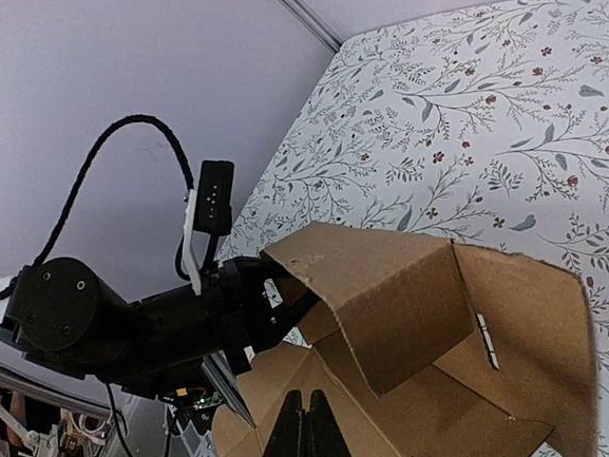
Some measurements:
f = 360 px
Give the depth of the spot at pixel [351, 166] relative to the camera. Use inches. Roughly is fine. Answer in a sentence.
In this image, the depth of the spot at pixel [351, 166] is roughly 21 in.
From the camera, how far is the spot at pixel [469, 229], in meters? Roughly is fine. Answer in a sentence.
Looking through the camera, the spot at pixel [469, 229] is about 0.35 m away.
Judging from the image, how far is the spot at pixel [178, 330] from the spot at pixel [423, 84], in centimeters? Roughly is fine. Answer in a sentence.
A string stretched from the spot at pixel [178, 330] to the spot at pixel [423, 84] would measure 47 cm.
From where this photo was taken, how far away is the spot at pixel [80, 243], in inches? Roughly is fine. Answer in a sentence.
Along the camera's viewing axis, the spot at pixel [80, 243] is 23 in out.
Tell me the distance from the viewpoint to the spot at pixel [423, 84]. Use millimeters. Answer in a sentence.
Relative to the camera, the spot at pixel [423, 84] sits at a depth of 498 mm.
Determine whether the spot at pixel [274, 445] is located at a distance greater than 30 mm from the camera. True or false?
True.
